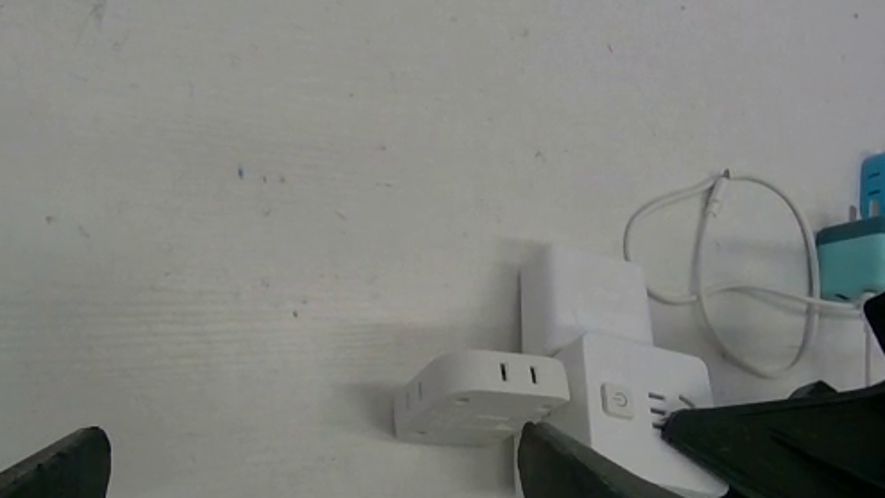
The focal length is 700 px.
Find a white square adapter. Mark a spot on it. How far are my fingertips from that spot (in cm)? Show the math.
Where the fingertips would meet: at (314, 433), depth ≈ 14.8 cm
White square adapter: at (475, 396), depth ≈ 25.5 cm
Ahead = object depth - fingertip depth = 25.5 - 14.8 = 10.7 cm
Right of the fingertips ≈ 5.3 cm
Down from the fingertips ≈ 0.4 cm
Straight-line distance = sqrt(ahead^2 + right^2 + down^2) = sqrt(10.7^2 + 5.3^2 + 0.4^2) = 11.9 cm
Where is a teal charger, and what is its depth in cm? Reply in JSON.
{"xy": [862, 253], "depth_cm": 41.0}
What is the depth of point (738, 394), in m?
0.394
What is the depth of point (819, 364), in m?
0.426
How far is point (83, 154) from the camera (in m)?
0.267
